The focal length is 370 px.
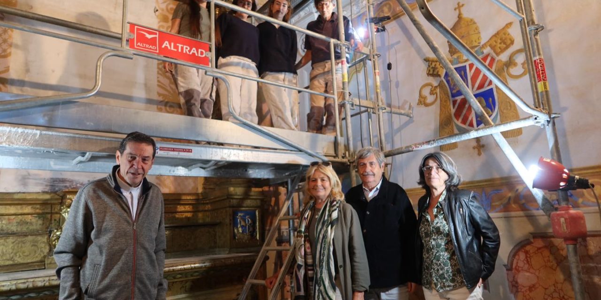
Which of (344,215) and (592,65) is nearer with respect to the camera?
(344,215)

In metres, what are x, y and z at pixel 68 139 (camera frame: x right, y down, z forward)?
(-1.46, -0.06, 2.36)

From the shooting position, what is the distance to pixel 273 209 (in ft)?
16.1

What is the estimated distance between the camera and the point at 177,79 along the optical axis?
3.41m

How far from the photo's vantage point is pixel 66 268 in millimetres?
1823

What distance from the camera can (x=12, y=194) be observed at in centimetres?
360

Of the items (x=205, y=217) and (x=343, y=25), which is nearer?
(x=343, y=25)

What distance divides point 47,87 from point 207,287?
2.63 metres

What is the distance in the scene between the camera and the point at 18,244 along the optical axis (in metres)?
3.51

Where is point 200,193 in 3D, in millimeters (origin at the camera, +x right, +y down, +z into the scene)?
(-1287, 564, 4793)

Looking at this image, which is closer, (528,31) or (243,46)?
(528,31)

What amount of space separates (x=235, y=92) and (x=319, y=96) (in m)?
0.99

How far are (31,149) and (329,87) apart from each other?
274cm

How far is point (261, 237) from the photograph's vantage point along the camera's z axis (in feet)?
15.4

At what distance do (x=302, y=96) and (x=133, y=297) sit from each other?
450cm

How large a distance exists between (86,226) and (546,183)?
2661mm

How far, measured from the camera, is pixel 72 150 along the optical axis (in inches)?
93.4

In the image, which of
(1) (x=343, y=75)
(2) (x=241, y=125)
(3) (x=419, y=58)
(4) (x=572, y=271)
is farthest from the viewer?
(3) (x=419, y=58)

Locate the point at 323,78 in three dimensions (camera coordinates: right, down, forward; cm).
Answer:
(25, -79, 411)

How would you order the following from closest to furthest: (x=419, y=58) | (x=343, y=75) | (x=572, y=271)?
(x=572, y=271) < (x=343, y=75) < (x=419, y=58)

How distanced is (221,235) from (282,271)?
5.84 feet

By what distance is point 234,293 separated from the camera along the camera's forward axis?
13.6 ft

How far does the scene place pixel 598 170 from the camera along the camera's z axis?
299cm
